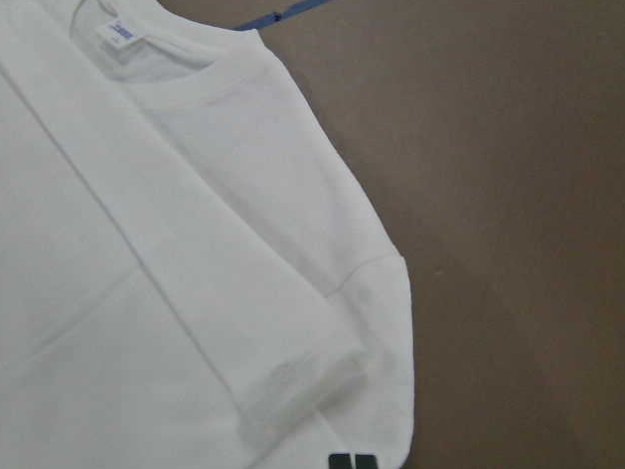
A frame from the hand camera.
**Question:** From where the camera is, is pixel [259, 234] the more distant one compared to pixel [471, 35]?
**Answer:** No

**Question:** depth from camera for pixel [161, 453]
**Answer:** ~21.9 centimetres

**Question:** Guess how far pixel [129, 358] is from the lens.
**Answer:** ~23.8 centimetres

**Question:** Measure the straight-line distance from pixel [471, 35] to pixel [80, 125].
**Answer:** ~26.4 centimetres

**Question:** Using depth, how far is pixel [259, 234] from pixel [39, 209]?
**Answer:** ~13.6 centimetres

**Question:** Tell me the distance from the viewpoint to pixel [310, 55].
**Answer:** ~30.9 centimetres

